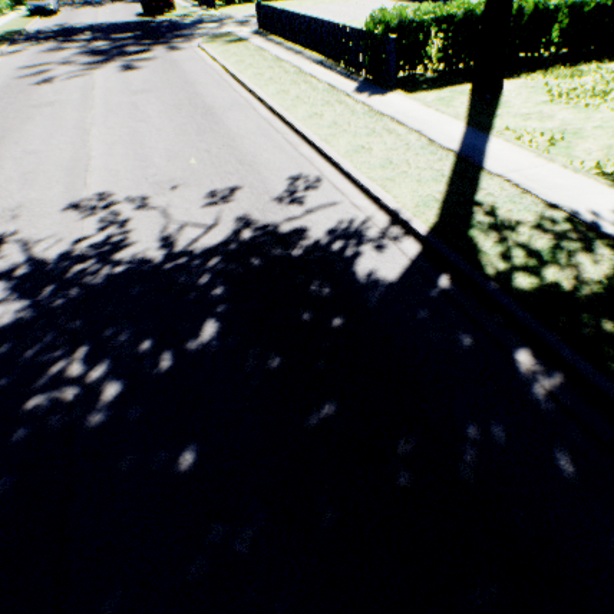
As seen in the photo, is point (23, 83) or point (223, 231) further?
point (23, 83)

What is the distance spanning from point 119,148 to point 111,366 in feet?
23.5

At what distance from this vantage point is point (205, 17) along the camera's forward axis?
99.0 feet

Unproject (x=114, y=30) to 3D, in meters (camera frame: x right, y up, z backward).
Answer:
(-11.41, 16.52, -27.94)

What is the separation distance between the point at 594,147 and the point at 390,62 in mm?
6330

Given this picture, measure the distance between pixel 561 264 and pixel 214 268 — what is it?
4.33 meters

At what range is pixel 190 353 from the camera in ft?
15.9

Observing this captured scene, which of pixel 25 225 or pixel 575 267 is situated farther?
pixel 25 225

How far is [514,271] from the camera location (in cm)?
528

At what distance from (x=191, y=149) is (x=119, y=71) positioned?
1049 centimetres

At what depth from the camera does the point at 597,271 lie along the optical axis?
16.8 ft

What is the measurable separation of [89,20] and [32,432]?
39.1 m

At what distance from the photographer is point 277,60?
16.7 metres

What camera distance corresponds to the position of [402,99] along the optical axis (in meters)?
11.5

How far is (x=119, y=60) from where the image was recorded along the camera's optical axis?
1940 centimetres

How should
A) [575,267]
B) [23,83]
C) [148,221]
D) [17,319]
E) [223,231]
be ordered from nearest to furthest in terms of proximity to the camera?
[575,267] < [17,319] < [223,231] < [148,221] < [23,83]

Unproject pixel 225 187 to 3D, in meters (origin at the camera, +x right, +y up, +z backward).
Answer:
(-1.41, 2.14, -8.21)

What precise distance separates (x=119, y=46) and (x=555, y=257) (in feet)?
79.2

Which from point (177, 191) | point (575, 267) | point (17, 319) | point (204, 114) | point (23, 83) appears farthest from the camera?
point (23, 83)

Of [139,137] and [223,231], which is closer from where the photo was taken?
[223,231]

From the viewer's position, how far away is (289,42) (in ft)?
65.7

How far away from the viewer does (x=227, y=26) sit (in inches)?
1027

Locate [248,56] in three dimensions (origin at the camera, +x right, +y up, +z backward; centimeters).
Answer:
(-219, 969, -1774)
